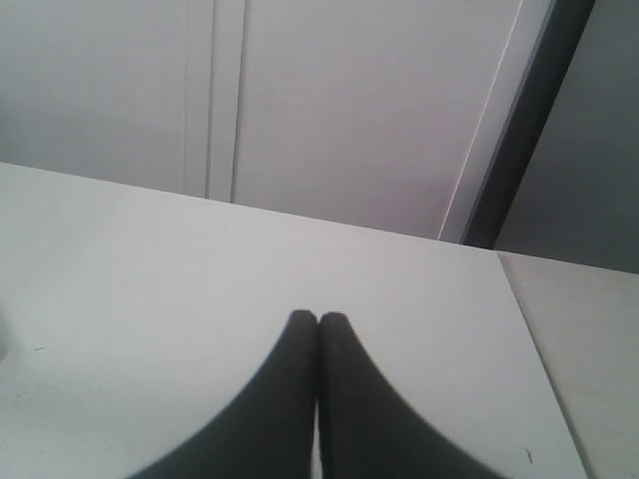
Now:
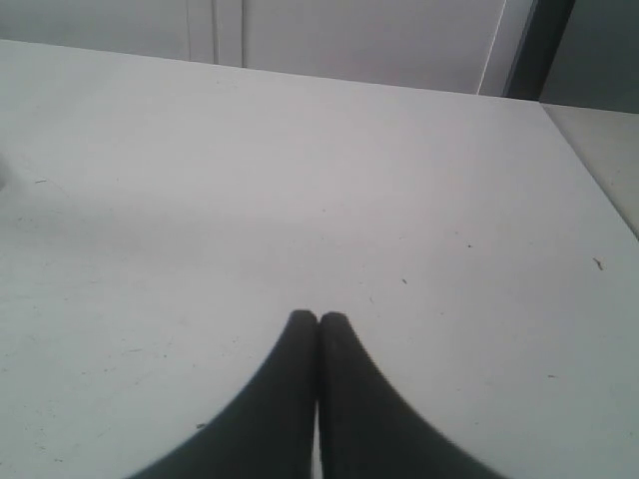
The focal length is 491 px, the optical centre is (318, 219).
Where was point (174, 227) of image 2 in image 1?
[155, 406]
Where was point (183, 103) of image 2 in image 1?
[174, 249]
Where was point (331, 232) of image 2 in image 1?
hidden
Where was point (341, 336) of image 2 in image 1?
on the gripper
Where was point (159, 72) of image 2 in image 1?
[154, 210]
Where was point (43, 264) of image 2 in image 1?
[36, 451]
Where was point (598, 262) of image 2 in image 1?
[529, 454]
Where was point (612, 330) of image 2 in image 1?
out of view
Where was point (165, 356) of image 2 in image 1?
out of view
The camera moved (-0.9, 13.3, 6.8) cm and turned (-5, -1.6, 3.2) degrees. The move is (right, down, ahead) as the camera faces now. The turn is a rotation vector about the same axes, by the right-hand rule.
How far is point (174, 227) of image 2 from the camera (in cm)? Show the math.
In image 1: (155, 406)
Lens distortion: small
Corrected for the turn = (155, 406) rotated by (5, 1.6, -3.2) degrees = (184, 365)
Parallax in y = 365 − 227 = 138 px
Pixels from centre = 365 − 219 = 146 px
Depth = (focal length × move down − pixels from centre × move ahead) / parallax = (491 × 13.3 − 146 × 6.8) / 138 = (6530.3 − 992.8) / 138 = 5537.5 / 138 = 40.1 cm
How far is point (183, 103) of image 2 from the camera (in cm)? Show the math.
In image 1: (174, 249)
Lens distortion: small
Corrected for the turn = (174, 249) rotated by (5, 1.6, -3.2) degrees = (190, 214)
Parallax in y = 214 − 103 = 111 px
Pixels from centre = 214 − 219 = -5 px
Depth = (focal length × move down − pixels from centre × move ahead) / parallax = (491 × 13.3 − (-5) × 6.8) / 111 = (6530.3 − (-34)) / 111 = 6564.3 / 111 = 59.1 cm
